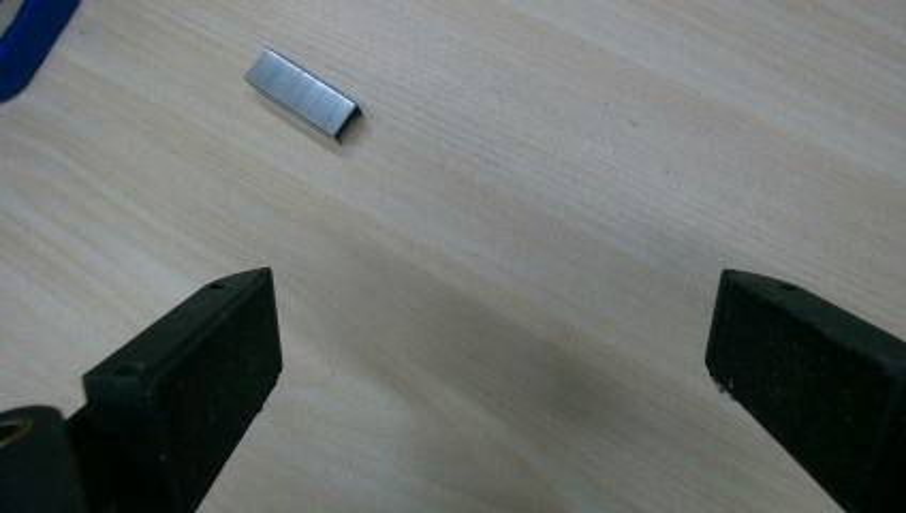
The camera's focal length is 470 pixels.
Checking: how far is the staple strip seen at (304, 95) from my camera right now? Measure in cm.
Roughly 14.1 cm.
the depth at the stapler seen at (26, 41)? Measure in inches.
Maybe 5.9 in.
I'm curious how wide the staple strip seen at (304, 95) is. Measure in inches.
I'd say 0.5 in.
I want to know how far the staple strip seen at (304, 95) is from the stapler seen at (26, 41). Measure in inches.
3.8 in
